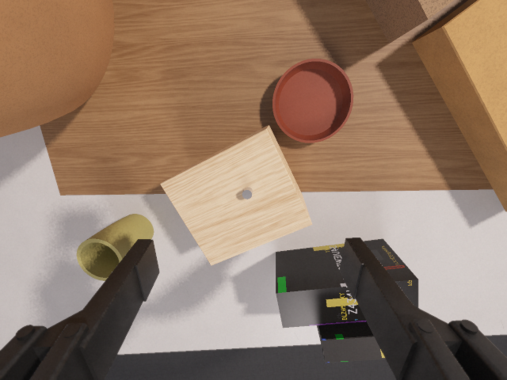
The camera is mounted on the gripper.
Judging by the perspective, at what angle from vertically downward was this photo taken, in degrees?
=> 18
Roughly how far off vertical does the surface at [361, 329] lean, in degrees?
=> 27
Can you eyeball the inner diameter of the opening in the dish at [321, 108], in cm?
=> 6
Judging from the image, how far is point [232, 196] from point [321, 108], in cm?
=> 11
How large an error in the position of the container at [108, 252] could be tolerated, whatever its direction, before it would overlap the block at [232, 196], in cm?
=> 7
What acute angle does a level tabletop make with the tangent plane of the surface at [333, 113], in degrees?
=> 1
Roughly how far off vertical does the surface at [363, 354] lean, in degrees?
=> 63
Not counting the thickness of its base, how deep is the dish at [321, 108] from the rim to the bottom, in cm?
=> 1
